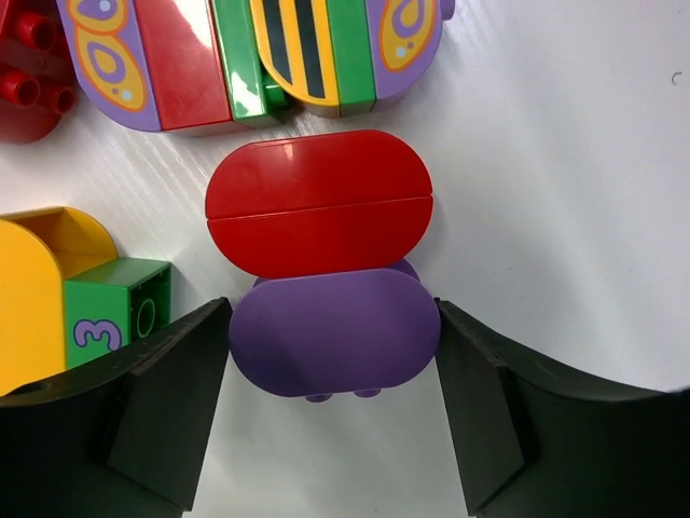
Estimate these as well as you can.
(1) In a horizontally flipped copy of this photo, is the purple rounded lego at pixel <334, 330> to the left or right of the yellow brick at pixel <32, 291>?
Solution: left
(2) During a right-to-left gripper sweep in the camera's view, is the yellow brick at pixel <32, 291> reached after or before the gripper's present spot?
Solution: after
(3) Sweeping sideways from the photo's centre, which direction gets you to the green brick at pixel <114, 313> before you hit the edge, left or right?
Solution: left
(4) If you cut out the green brick at pixel <114, 313> and the red rounded lego at pixel <319, 206> and pasted them in a row keeping their left-to-right order, which would be leftmost, the green brick at pixel <114, 313> or the red rounded lego at pixel <319, 206>?
Solution: the green brick
